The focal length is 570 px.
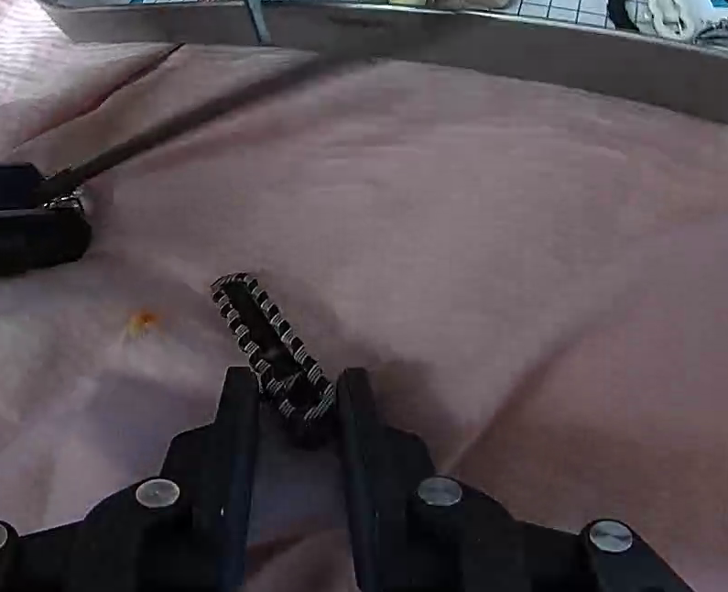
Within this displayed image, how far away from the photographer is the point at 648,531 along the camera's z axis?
0.093m

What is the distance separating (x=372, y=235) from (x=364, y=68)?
0.059 m

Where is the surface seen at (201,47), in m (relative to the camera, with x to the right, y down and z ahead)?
(-0.059, -0.092, 0.187)

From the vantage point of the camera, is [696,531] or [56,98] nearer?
[696,531]

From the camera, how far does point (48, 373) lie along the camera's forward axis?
0.121 m

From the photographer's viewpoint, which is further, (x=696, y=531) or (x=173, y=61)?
(x=173, y=61)

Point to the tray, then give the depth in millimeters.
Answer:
(487, 44), 138 millimeters

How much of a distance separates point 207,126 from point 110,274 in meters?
0.060

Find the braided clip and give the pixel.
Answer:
[272,337]

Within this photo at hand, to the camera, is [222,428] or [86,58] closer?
[222,428]

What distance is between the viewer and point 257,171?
0.162 metres

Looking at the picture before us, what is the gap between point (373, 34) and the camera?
15.2 cm

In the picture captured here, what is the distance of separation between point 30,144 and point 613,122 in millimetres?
212

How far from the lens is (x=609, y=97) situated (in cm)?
13.5

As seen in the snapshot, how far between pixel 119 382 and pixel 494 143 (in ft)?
0.363

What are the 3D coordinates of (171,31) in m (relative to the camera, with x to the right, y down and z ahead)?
(-0.071, -0.099, 0.187)

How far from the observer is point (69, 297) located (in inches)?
5.54

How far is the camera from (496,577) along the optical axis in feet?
0.216

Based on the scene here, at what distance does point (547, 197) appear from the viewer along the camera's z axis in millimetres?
129
